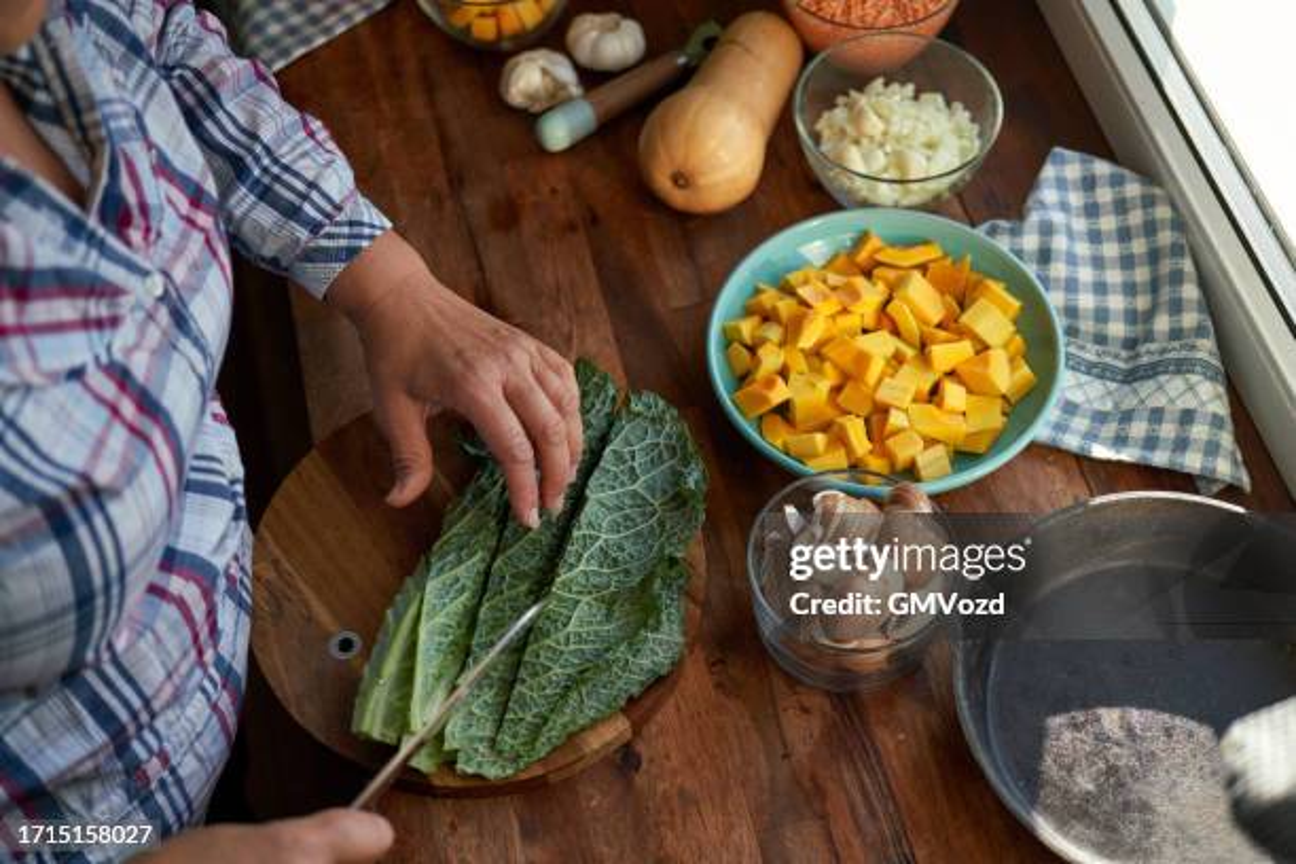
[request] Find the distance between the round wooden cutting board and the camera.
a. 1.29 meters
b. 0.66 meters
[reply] a. 1.29 meters
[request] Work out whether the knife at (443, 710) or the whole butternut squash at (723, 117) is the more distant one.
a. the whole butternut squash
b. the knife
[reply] a. the whole butternut squash
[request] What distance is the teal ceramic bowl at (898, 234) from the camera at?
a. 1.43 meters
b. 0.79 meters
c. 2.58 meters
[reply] a. 1.43 meters
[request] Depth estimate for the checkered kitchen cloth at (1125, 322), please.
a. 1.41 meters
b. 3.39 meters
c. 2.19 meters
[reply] a. 1.41 meters
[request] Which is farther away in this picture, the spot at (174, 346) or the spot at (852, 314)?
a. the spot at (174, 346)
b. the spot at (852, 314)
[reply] b. the spot at (852, 314)
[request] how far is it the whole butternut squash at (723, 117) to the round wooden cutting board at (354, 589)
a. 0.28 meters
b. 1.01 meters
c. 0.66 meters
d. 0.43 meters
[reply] d. 0.43 meters
